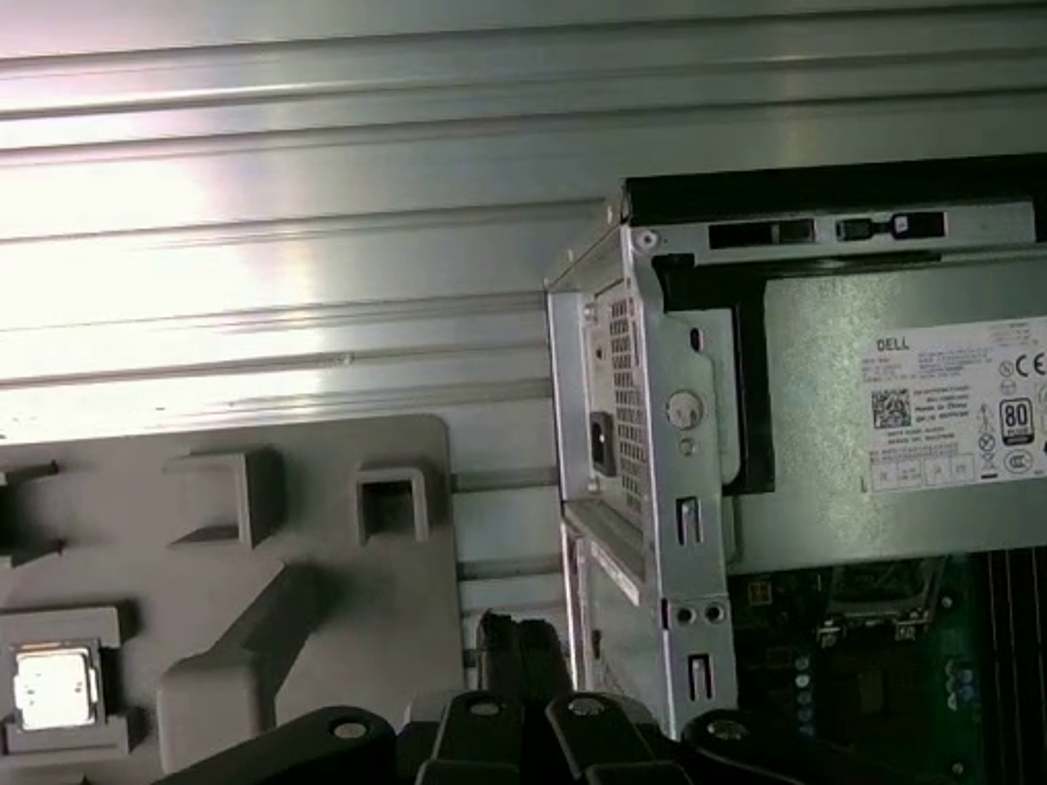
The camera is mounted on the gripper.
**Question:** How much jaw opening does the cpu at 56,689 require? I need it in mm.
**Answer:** 35

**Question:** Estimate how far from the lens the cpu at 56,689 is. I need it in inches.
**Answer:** 13.5

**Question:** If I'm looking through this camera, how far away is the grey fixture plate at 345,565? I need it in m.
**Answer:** 0.360

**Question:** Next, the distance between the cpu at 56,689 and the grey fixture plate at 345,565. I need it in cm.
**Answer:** 13.0

